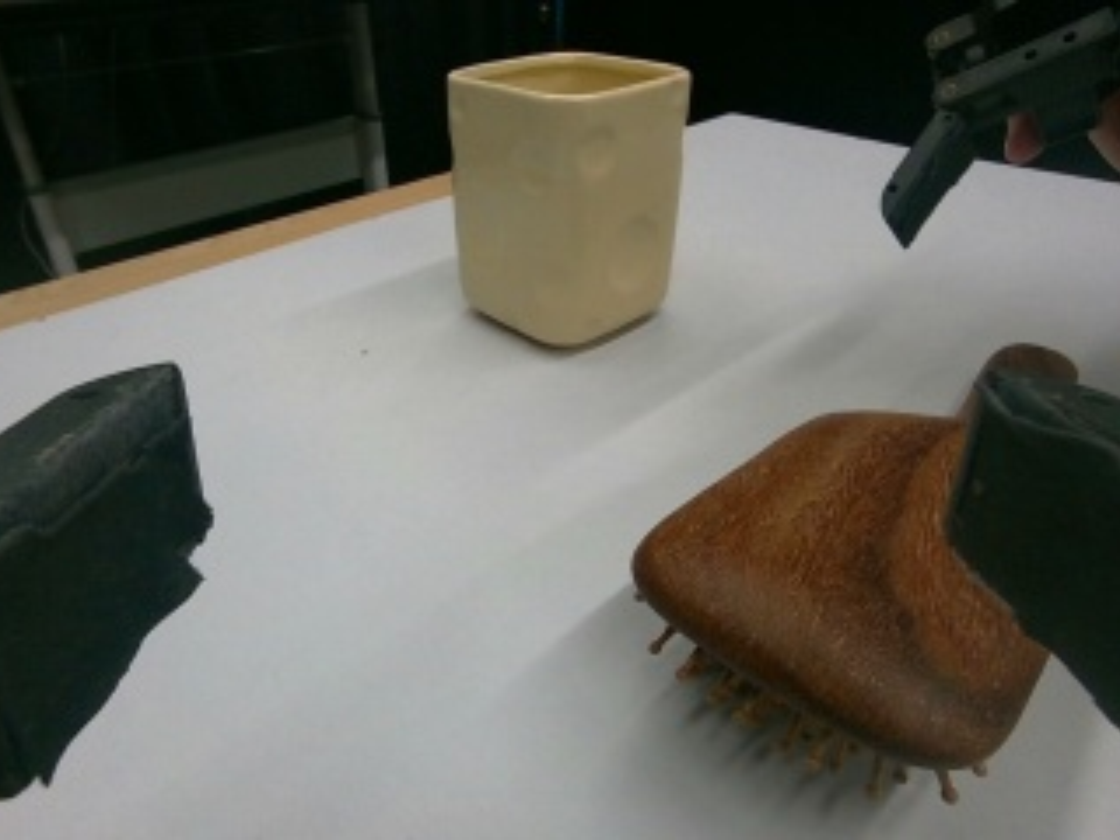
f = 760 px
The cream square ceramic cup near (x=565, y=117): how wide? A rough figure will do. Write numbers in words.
Ten centimetres.
